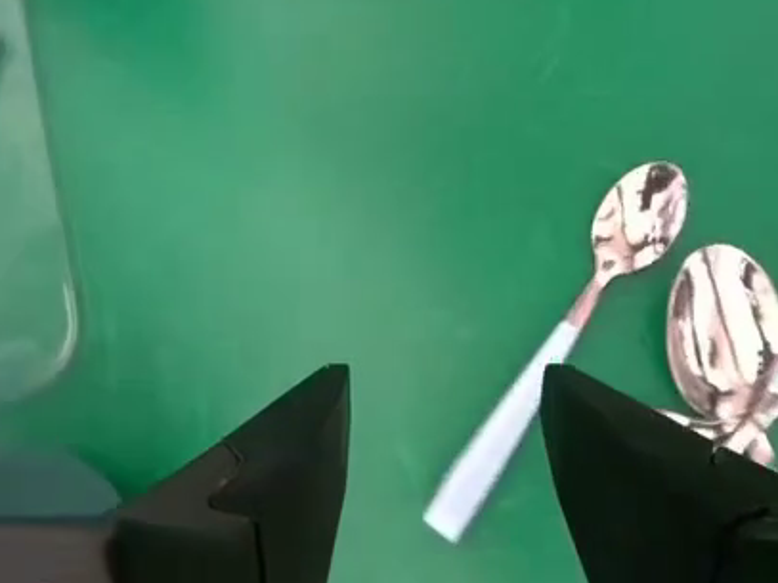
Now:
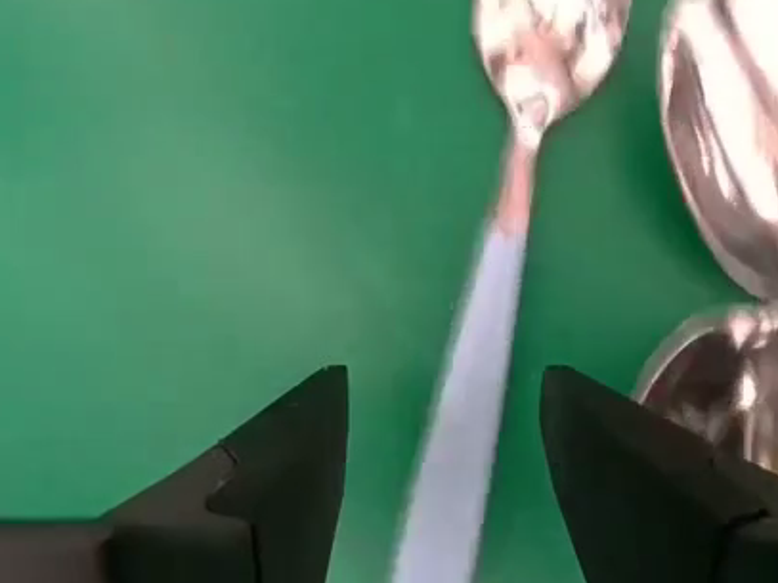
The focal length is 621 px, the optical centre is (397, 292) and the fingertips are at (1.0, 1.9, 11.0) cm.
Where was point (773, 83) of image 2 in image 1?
[723, 307]
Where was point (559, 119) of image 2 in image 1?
[620, 275]
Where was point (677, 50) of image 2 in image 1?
[684, 273]
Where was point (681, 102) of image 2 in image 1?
[679, 298]
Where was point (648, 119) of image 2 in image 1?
[666, 298]
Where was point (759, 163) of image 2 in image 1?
[712, 343]
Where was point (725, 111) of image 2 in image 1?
[702, 312]
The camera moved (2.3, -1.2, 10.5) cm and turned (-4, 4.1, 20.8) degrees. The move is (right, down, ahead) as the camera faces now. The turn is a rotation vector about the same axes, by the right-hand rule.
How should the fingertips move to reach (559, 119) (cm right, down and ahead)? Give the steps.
In image 1: (620, 275)
Lens distortion: small
With the camera's turn undone = (620, 275) rotated by (4, -4.1, -20.8) degrees = (546, 164)
Shift in y = 164 - 119 = 45 px
Pixels from centre = 164 - 292 = -128 px
Depth = (focal length × move down - pixels from centre × move ahead) / shift = (621 × (-1.2) - (-128) × 10.5) / 45 = (-745.2 - (-1344)) / 45 = 598.8 / 45 = 13.3 cm
Right of the camera = (x - centre x) × depth / focal length = (559 - 397) × 13.3 / 621 = 3.5 cm
Down from the camera = (y - centre y) × depth / focal length = (119 - 292) × 13.3 / 621 = -3.7 cm
Offset = (right, down, depth) - fingertips = (3.5, -3.7, 13.3) - (1.0, 1.9, 11.0) = (2.5, -5.6, 2.3) cm
If I closed now, would that point be between the fingertips? no
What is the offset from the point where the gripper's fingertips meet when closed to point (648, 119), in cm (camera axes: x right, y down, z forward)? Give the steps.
In image 1: (666, 298)
Lens distortion: small
With the camera's turn undone = (666, 298) rotated by (4, -4.1, -20.8) degrees = (595, 170)
Shift in x = 595 - 648 = -53 px
Pixels from centre = 595 - 397 = 198 px
Depth = (focal length × move right - pixels from centre × move ahead) / shift = (621 × 2.3 - 198 × 10.5) / (-53) = (1428.3 - 2079) / (-53) = -650.7 / (-53) = 12.3 cm
Right of the camera = (x - centre x) × depth / focal length = (648 - 397) × 12.3 / 621 = 5.0 cm
Down from the camera = (y - centre y) × depth / focal length = (119 - 292) × 12.3 / 621 = -3.4 cm
Offset = (right, down, depth) - fingertips = (5.0, -3.4, 12.3) - (1.0, 1.9, 11.0) = (4.0, -5.3, 1.3) cm
If I closed now, would that point be between the fingertips? no
